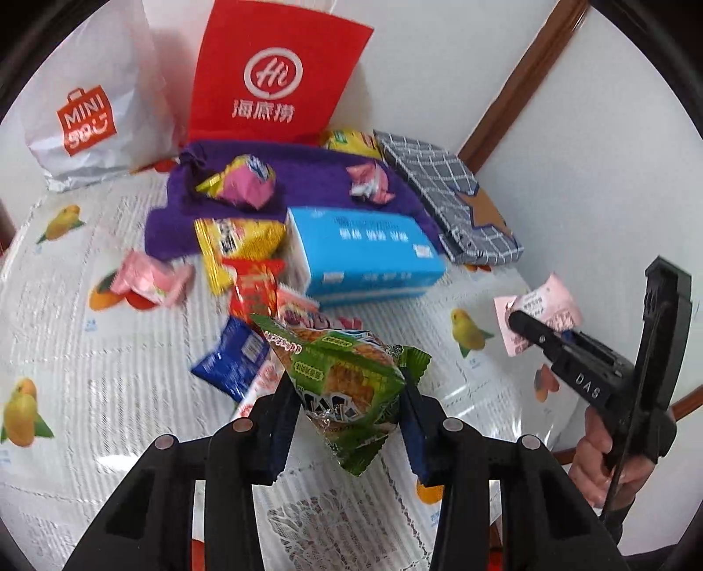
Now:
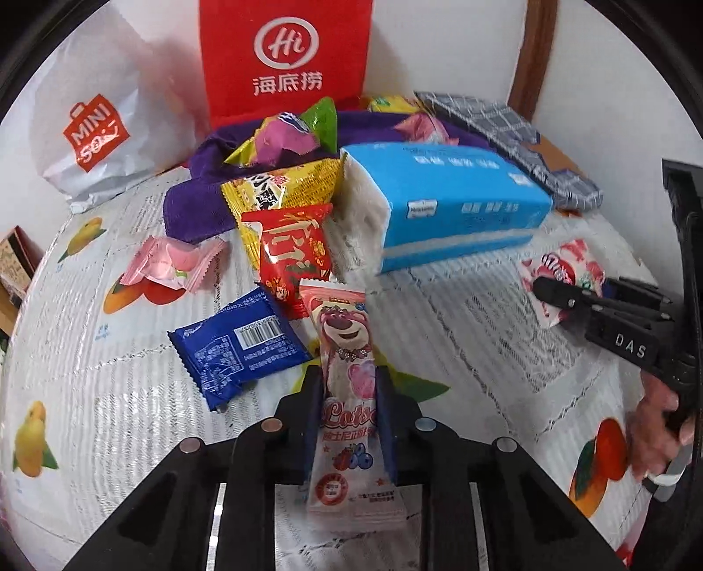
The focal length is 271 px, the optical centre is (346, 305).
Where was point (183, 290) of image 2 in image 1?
[160, 303]
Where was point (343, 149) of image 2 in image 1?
[289, 211]
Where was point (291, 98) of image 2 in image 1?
[262, 126]
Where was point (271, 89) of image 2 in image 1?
[247, 114]
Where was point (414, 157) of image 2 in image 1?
[339, 229]
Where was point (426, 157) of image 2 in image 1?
[348, 230]
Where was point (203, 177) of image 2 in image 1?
[178, 206]
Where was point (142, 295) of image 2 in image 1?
[124, 299]
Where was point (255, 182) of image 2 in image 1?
[221, 228]
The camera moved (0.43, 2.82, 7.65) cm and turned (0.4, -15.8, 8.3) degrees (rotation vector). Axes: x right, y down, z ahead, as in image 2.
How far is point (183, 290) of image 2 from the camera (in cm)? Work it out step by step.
In image 1: (160, 303)
Lens distortion: too large to triangulate
Estimated depth ≈ 15.7 cm
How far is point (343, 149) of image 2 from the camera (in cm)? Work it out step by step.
In image 1: (289, 211)
Lens distortion: too large to triangulate
Estimated depth ≈ 17.0 cm
